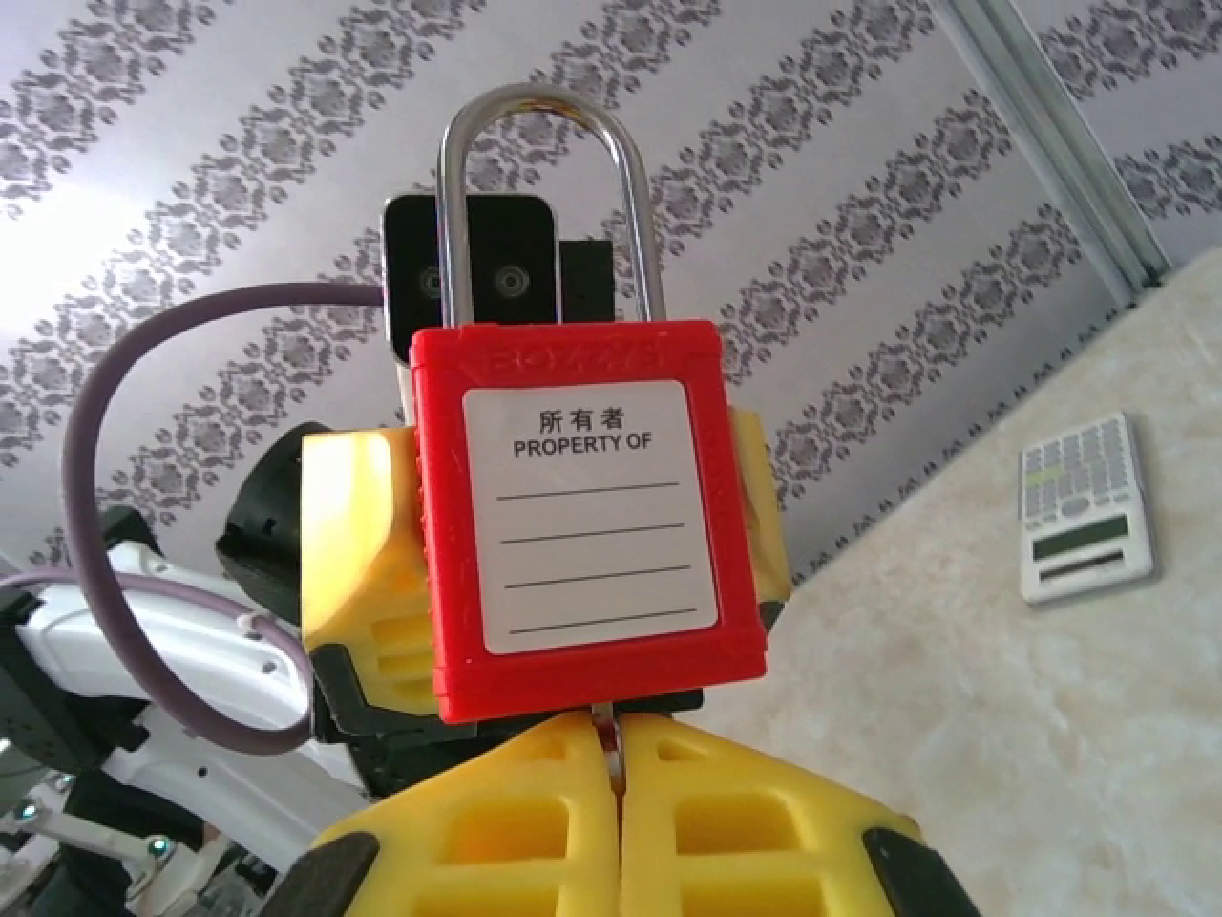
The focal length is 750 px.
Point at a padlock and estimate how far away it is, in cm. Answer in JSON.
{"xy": [583, 518], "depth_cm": 8.6}
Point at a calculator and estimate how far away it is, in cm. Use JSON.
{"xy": [1087, 509], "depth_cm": 50.8}
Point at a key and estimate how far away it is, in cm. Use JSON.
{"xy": [611, 734], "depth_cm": 8.3}
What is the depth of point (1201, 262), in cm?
65.3
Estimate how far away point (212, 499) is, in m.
0.717
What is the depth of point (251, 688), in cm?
30.6
